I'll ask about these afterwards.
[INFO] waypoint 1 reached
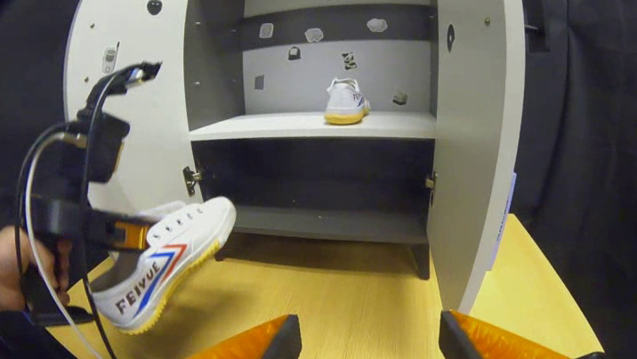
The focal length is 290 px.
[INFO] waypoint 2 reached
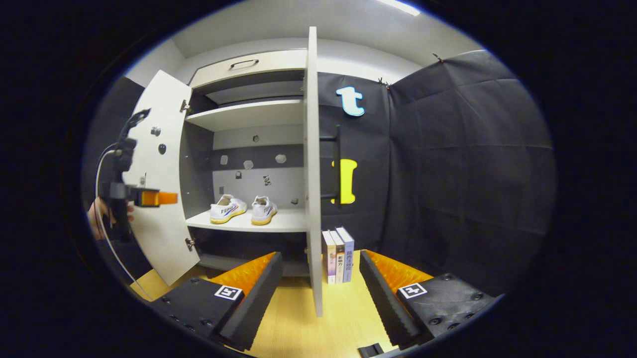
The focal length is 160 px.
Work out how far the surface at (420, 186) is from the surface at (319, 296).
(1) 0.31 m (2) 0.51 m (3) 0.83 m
3
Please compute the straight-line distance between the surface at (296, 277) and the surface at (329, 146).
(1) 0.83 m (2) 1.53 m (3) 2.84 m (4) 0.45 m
1
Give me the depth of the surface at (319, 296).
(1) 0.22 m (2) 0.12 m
1
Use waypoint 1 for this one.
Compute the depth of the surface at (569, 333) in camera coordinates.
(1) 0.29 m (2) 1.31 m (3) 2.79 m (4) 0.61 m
1
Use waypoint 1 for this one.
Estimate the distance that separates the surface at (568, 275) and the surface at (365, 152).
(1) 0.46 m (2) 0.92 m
2
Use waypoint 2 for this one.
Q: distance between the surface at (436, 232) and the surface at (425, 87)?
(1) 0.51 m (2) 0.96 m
2
